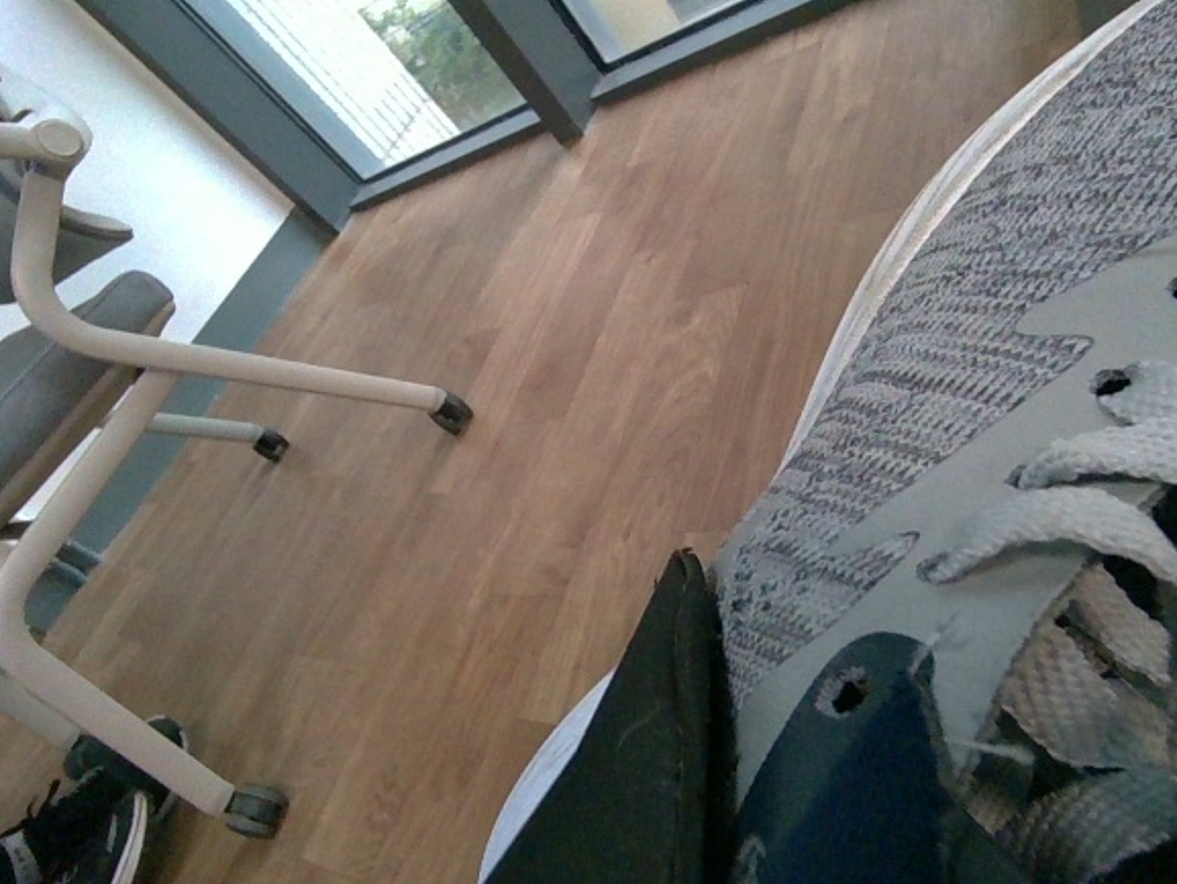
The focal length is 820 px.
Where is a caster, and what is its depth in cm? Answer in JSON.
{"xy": [256, 811], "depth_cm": 82.3}
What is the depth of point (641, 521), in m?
0.809
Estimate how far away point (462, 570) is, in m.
0.933
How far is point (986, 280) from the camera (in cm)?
10.0
